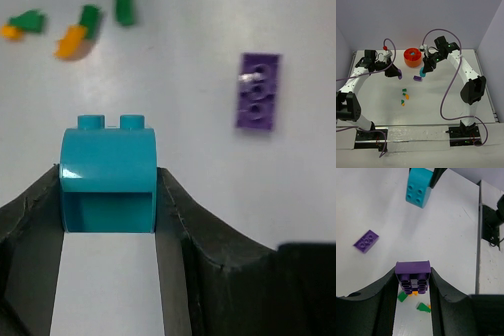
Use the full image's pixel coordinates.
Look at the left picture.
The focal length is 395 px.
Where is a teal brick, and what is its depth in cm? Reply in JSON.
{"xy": [107, 173], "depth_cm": 12.8}
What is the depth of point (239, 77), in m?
0.347
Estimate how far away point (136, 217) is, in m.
0.146
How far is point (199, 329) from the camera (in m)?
0.061
